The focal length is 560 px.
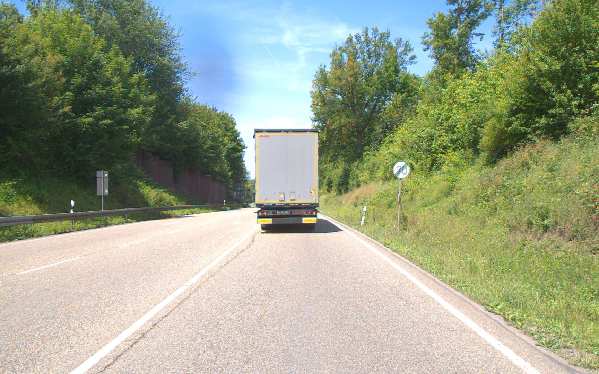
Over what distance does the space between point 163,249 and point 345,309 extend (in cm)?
991

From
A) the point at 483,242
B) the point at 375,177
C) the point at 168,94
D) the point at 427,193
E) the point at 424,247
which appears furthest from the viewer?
the point at 168,94

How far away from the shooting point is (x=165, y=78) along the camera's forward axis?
6329cm

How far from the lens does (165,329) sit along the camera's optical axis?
644cm

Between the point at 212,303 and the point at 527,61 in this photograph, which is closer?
the point at 212,303

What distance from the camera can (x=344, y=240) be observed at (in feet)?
61.7

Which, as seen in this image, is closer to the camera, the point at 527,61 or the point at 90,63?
the point at 527,61

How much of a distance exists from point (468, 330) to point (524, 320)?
33.4 inches

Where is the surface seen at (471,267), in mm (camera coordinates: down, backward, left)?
(1521, -10935, -3382)

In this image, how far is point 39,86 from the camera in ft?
97.1

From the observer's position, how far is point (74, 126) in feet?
110

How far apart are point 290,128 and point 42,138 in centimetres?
1486

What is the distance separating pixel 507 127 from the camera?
60.2 ft

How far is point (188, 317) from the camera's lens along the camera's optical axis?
7.13 metres

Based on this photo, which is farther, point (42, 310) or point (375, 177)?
point (375, 177)

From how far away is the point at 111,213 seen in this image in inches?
1239

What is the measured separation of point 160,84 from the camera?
209ft

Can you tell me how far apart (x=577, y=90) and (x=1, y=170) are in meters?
26.3

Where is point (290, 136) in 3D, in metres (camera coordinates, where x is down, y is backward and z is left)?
(-1.87, -21.72, 0.35)

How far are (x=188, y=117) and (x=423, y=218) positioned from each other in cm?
4757

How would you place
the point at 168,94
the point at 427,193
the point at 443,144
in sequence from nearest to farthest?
the point at 427,193, the point at 443,144, the point at 168,94

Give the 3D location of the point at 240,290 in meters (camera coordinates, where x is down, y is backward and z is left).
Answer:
(1.61, -9.15, 0.96)

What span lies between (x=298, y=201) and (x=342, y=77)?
42.2 metres
